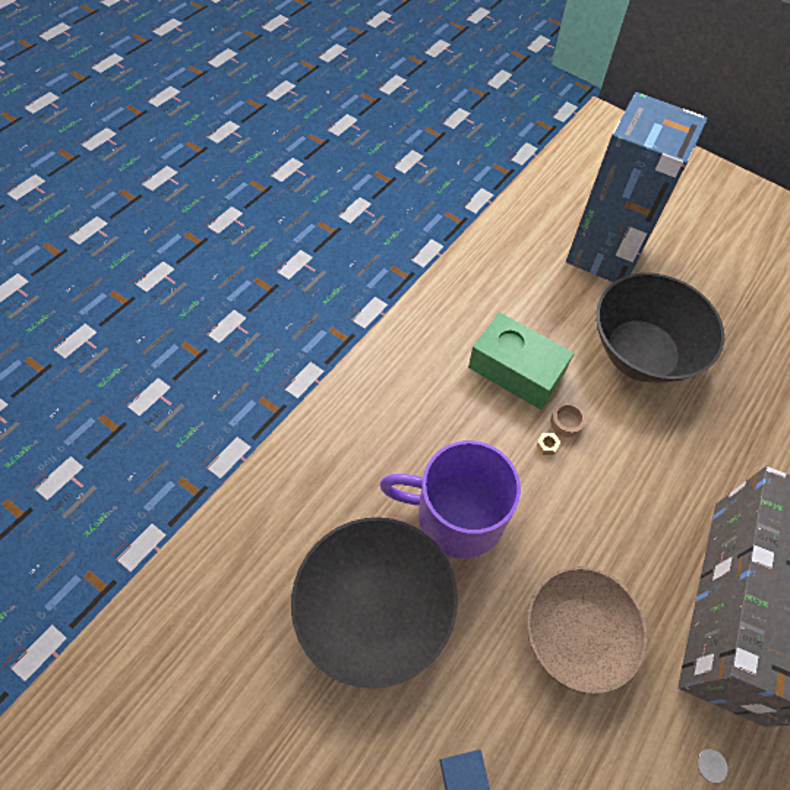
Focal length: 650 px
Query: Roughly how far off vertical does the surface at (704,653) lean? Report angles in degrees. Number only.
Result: 0
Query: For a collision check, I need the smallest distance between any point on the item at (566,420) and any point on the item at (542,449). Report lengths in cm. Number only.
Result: 0.7
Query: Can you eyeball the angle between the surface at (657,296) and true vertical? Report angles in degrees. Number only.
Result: 27
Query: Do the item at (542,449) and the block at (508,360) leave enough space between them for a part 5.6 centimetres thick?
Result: nope
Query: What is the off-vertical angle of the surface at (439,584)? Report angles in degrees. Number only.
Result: 42
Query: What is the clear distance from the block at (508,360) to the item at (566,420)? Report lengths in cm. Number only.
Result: 1.1
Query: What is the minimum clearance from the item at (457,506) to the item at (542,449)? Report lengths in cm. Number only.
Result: 6.1
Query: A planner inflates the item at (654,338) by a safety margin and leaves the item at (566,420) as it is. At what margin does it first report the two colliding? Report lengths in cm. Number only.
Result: 5.7
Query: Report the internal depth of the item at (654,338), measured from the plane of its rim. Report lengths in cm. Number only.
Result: 4.9
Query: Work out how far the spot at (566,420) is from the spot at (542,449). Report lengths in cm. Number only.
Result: 4.6
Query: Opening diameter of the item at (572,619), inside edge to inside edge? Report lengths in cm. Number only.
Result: 9.5
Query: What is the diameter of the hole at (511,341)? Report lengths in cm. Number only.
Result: 2.7
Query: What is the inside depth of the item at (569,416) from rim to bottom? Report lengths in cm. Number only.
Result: 1.2
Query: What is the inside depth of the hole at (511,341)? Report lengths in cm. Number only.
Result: 0.6
